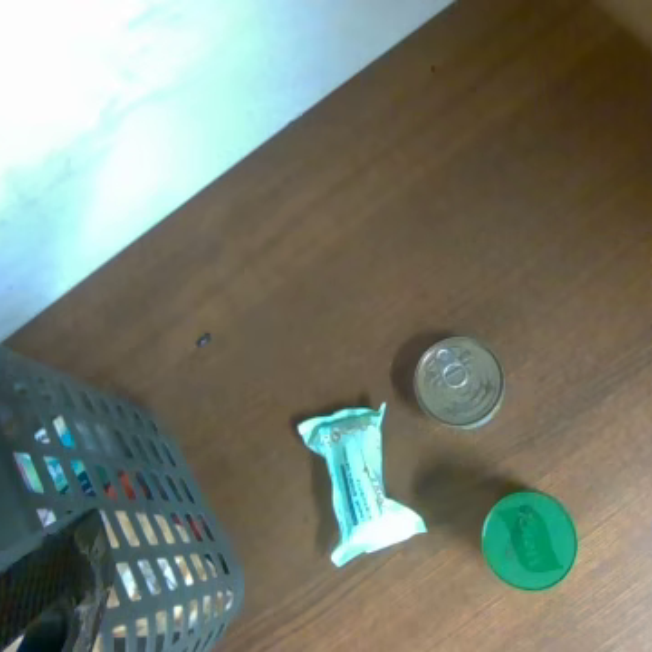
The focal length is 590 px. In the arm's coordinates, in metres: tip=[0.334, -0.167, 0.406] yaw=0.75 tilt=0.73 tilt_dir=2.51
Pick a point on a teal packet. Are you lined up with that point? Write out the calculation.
Teal packet: pixel (379, 522)
Going straight down, the gripper lands at: (493, 507)
Gap right in the picture ≈ -0.090 m
Gap up in the picture ≈ -0.013 m
Picture right, in the arm's axes = (cos(yaw), sin(yaw)) = (cos(0.75), sin(0.75)) = (0.732, 0.682)
Picture up, in the arm's axes = (-sin(yaw), cos(yaw)) = (-0.682, 0.732)
Move = gap right * picture right + gap up * picture up = -0.090 * (0.732, 0.682) + (-0.013) * (-0.682, 0.732) = (-0.057, -0.071) m
New position = tip + move = (0.334, -0.167) + (-0.057, -0.071) = (0.277, -0.238) m
Length of the move = sqrt((-0.057)^2 + (-0.071)^2) = 0.091 m
Lined up (within 0.02 m)? 0.091 >= 0.02, so no
